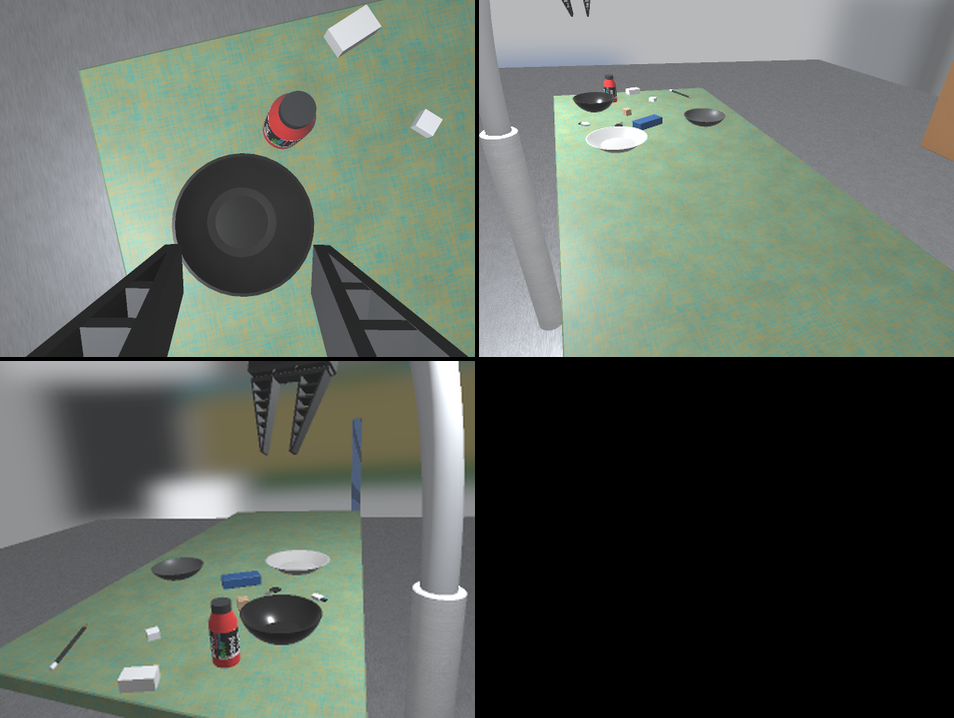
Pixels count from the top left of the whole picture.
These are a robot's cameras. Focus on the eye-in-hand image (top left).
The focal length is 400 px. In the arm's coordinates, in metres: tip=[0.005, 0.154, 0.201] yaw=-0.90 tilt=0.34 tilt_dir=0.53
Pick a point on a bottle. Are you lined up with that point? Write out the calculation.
Bottle: pixel (290, 119)
Spot straight below the gripper: (233, 221)
Gap right in the image ~ 0.046 m
Gap up in the image ~ 0.089 m
Image right, in the arm's axes = (cos(yaw), sin(yaw)) = (cos(-0.90), sin(-0.90)) = (0.622, -0.783)
Image up, in the arm's axes = (-sin(yaw), cos(yaw)) = (0.783, 0.622)
Move = gap right * image right + gap up * image up = 0.046 * (0.622, -0.783) + 0.089 * (0.783, 0.622) = (0.098, 0.019) m
Goal = tip + move = (0.005, 0.154) + (0.098, 0.019) = (0.103, 0.173) m
Distance to move = sqrt(0.098**2 + 0.019**2) = 0.100 m
Lined up (within 0.02 m)? 0.100 >= 0.02, so no
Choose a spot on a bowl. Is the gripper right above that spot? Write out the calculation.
Bowl: pixel (242, 224)
Spot straight below the gripper: (233, 221)
Gap right in the image ~ 0.010 m
Gap up in the image ~ -0.003 m
Image right, in the arm's axes = (cos(yaw), sin(yaw)) = (cos(-0.90), sin(-0.90)) = (0.622, -0.783)
Image up, in the arm's axes = (-sin(yaw), cos(yaw)) = (0.783, 0.622)
Move = gap right * image right + gap up * image up = 0.010 * (0.622, -0.783) + (-0.003) * (0.783, 0.622) = (0.004, -0.010) m
Goal = tip + move = (0.005, 0.154) + (0.004, -0.010) = (0.009, 0.144) m
Distance to move = sqrt(0.004**2 + (-0.010)**2) = 0.011 m
Lined up (within 0.02 m)? 0.011 < 0.02, so yes
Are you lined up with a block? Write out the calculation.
Block: pixel (426, 123)
Spot straight below the gripper: (233, 221)
Gap right in the image ~ 0.202 m
Gap up in the image ~ 0.102 m
Image right, in the arm's axes = (cos(yaw), sin(yaw)) = (cos(-0.90), sin(-0.90)) = (0.622, -0.783)
Image up, in the arm's axes = (-sin(yaw), cos(yaw)) = (0.783, 0.622)
Move = gap right * image right + gap up * image up = 0.202 * (0.622, -0.783) + 0.102 * (0.783, 0.622) = (0.206, -0.095) m
Goal = tip + move = (0.005, 0.154) + (0.206, -0.095) = (0.211, 0.059) m
Distance to move = sqrt(0.206**2 + (-0.095)**2) = 0.227 m
Lined up (within 0.02 m)? 0.227 >= 0.02, so no
